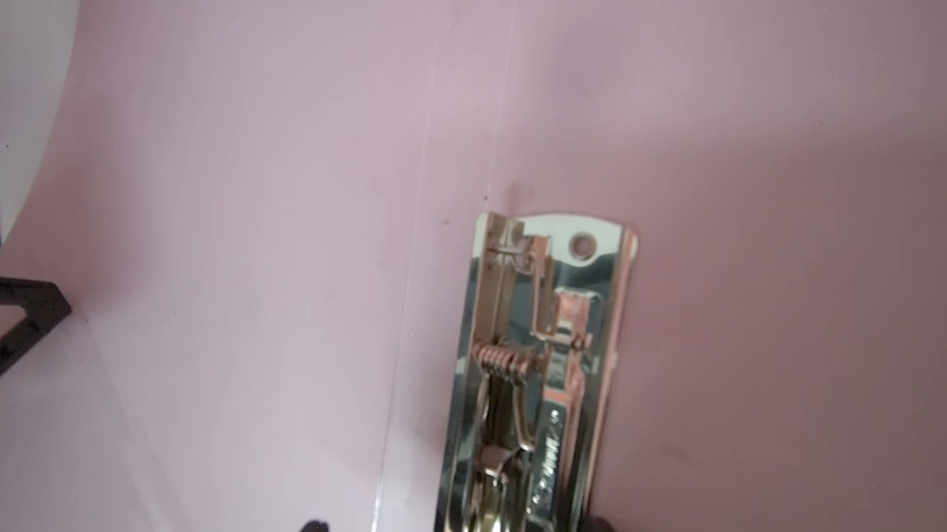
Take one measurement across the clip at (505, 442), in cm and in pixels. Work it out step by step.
Real span ≈ 3.2 cm
Opposite edges: (446, 433), (597, 458)
Apparent span = √((597 − 446)² + (458 − 433)²) = 153 px
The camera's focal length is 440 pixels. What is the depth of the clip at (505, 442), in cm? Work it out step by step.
Distance = focal length × real span / apparent span = 440 × 3.2 / 153 = 9.2 cm
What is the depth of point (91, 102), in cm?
22.1
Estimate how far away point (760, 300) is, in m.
0.080
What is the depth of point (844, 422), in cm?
7.4
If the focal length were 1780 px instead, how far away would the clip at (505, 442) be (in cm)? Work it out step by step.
Distance = focal length × real span / apparent span = 1780 × 3.2 / 153 = 37.2 cm
